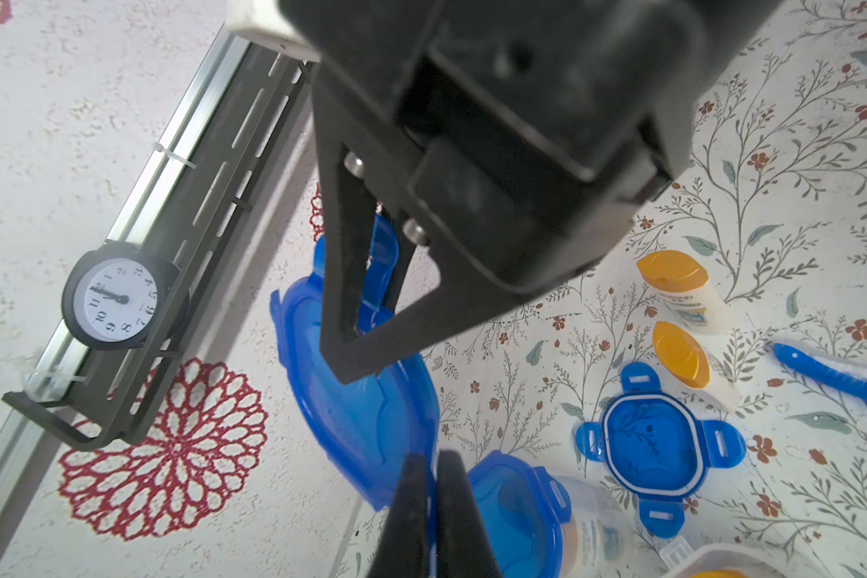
- If you measured from the camera, would the lid at 676,277 or the alarm clock be closer?
a. the alarm clock b. the lid
- b
- How wide do my fingers need to spread to hold the alarm clock?
a. 85 mm b. 48 mm c. 27 mm d. 16 mm
- a
